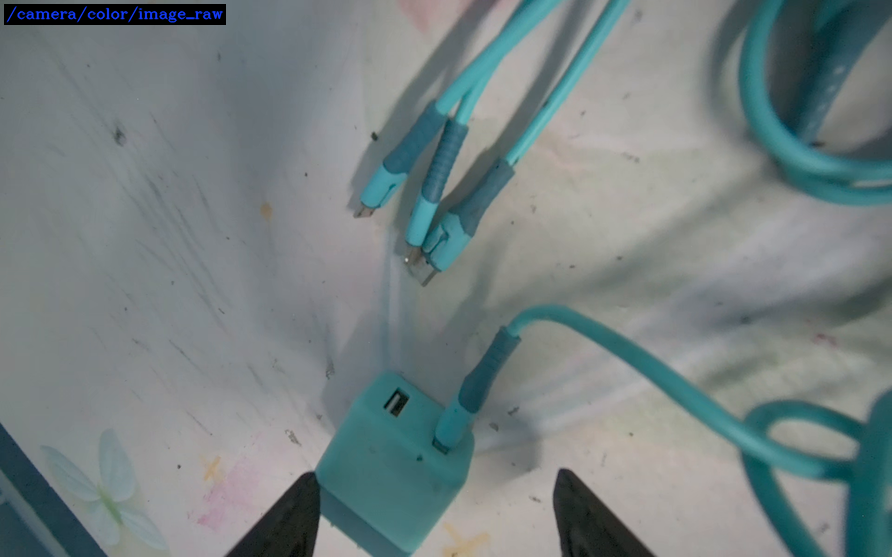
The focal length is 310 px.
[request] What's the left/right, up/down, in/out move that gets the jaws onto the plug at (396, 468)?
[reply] left: 0.010 m, up: 0.007 m and forward: 0.000 m
